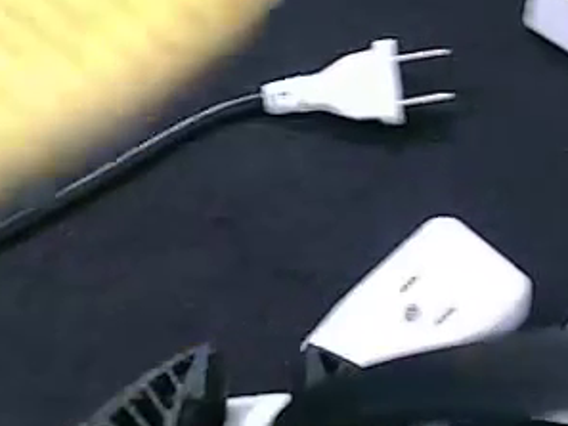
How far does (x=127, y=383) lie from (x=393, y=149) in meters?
0.099

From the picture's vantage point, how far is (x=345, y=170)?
9.72 inches

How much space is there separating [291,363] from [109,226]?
0.067m

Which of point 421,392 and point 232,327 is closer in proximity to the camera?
point 421,392

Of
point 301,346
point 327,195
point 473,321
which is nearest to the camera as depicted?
point 473,321

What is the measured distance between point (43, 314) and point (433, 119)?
0.123 meters

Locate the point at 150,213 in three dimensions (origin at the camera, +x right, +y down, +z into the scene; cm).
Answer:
(-3.7, 0.0, 24.4)

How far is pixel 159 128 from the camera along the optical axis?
0.855 ft

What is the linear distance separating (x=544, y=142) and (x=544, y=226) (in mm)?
29

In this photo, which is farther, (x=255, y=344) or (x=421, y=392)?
(x=255, y=344)

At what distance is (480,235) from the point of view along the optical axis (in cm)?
23.2

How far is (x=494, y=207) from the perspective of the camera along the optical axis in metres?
0.236

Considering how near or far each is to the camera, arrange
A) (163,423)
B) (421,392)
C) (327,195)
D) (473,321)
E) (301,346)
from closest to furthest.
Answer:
(421,392)
(163,423)
(473,321)
(301,346)
(327,195)

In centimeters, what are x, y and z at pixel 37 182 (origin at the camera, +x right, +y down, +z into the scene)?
(-7.1, -0.9, 25.3)

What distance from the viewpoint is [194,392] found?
11.7 cm

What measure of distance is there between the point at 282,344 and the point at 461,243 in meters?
0.052

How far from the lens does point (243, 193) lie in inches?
9.66

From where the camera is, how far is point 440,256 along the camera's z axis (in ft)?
0.667

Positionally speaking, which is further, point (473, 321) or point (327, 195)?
point (327, 195)

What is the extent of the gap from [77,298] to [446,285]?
0.097m

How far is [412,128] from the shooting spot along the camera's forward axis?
9.98 inches

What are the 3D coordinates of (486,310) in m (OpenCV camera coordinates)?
(0.046, 0.022, 0.194)

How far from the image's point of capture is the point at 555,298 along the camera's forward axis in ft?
0.719
